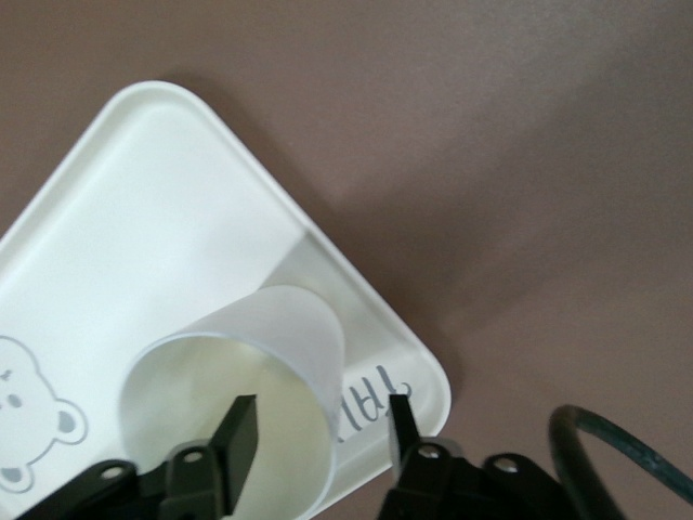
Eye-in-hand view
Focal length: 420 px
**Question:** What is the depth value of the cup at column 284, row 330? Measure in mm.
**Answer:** From where the picture was taken, the cup at column 284, row 330 is about 154mm away.

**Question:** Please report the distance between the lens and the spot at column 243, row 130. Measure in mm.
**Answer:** The spot at column 243, row 130 sits 198mm from the camera.

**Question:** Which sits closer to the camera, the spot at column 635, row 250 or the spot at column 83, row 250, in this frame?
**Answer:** Measured from the camera, the closer of the spot at column 635, row 250 and the spot at column 83, row 250 is the spot at column 635, row 250.

